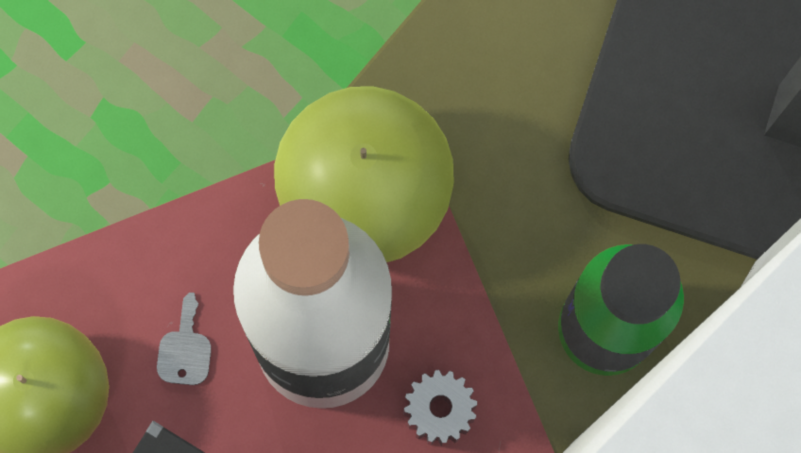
1. What is the distance between the camera and the key at 184,350?
865 mm
2. Which object, the spot at 294,320 or the gear at 451,396, has more distance to the camera?
the gear at 451,396
3. Which is nearest the camera out of the bottle at 621,309 and the spot at 607,237?
the bottle at 621,309
4. Depth-wise, which is further back, the spot at 261,156 or the spot at 281,377?
the spot at 261,156
5. The spot at 411,178 — depth?
816 mm
6. From the camera's point of view, which is nearer: the spot at 182,132 or the spot at 119,316?
the spot at 119,316
